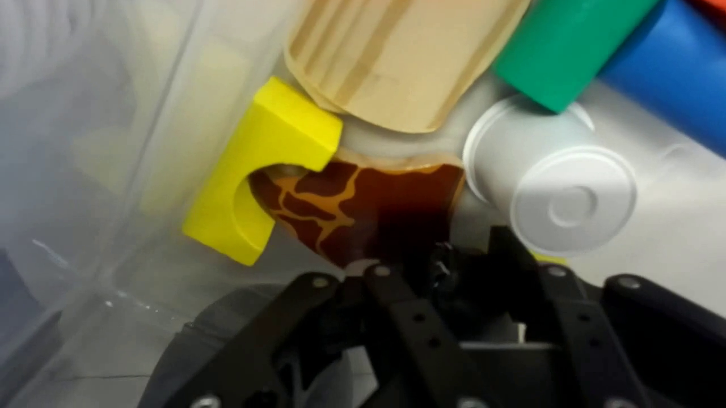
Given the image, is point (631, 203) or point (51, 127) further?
point (51, 127)

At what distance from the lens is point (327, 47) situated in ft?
0.456

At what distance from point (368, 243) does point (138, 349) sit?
171 mm

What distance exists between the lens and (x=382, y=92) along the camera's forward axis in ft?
0.475

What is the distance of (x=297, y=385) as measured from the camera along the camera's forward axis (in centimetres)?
10.1

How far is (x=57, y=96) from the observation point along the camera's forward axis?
0.541 ft

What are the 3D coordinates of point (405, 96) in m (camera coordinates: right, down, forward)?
(0.014, -0.038, 0.145)

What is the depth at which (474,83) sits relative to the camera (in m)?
0.152

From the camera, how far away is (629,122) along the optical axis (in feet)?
0.530

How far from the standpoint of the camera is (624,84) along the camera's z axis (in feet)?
0.428

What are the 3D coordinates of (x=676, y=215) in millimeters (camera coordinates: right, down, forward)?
(137, 4, 183)

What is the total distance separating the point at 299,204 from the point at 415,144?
2.01 inches

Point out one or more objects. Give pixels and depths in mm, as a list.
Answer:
- brown toy ham [363,204]: 156 mm
- small white cup [573,198]: 132 mm
- yellow arch [300,124]: 134 mm

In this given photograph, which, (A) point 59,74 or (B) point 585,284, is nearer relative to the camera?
(B) point 585,284

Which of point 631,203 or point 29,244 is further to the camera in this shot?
point 29,244

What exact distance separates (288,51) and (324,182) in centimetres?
4.6

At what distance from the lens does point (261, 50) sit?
15.3 centimetres

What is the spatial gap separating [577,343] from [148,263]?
0.649 ft
